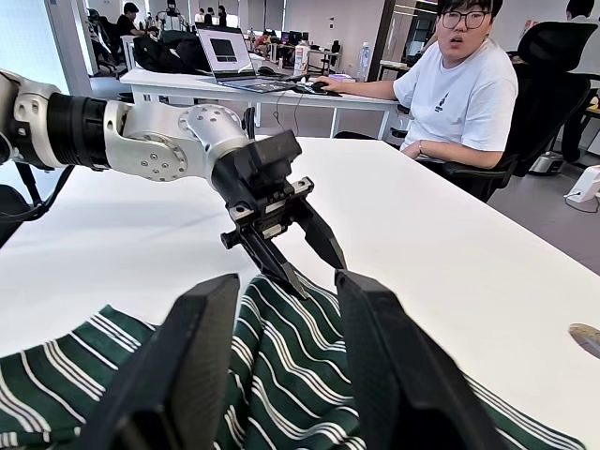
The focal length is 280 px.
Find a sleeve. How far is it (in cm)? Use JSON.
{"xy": [492, 100], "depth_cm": 89.6}
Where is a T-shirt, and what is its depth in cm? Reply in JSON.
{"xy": [461, 103], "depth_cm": 94.2}
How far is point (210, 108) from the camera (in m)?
0.278
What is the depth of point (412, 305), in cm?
29.0
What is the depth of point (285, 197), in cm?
24.3
